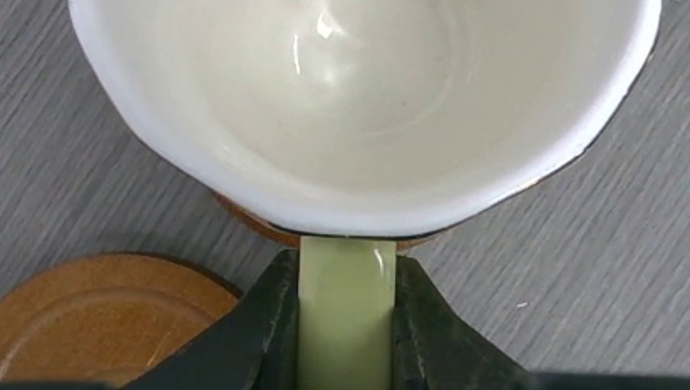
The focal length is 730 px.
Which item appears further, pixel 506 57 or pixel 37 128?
pixel 37 128

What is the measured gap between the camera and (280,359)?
101mm

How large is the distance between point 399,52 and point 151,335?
12.3 centimetres

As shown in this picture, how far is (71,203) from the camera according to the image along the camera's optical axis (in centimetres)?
22.7

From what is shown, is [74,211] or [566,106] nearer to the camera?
[566,106]

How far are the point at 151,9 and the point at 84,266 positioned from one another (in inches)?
5.02

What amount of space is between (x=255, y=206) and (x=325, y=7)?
0.197ft

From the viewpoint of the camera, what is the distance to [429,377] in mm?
84

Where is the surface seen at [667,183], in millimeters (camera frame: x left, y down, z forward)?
(-99, -4, 219)

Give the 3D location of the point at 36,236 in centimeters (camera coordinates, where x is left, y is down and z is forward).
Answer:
(9.7, 1.3, 22.8)

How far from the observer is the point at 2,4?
22.8cm

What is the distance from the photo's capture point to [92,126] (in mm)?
227

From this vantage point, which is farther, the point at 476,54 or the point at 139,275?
the point at 139,275

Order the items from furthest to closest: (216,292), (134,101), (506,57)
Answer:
(216,292) > (506,57) > (134,101)

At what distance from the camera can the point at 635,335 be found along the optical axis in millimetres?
220

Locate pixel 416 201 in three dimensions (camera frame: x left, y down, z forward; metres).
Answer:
(-0.010, 0.001, 0.099)

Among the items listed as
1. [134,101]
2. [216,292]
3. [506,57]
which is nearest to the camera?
[134,101]

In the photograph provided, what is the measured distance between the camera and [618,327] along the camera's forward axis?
0.220 m

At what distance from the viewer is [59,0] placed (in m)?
0.227

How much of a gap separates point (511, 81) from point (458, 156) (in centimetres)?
1.7

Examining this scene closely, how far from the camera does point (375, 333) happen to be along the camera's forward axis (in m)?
0.111

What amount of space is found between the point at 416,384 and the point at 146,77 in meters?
0.056

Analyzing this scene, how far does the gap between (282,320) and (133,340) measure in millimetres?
126
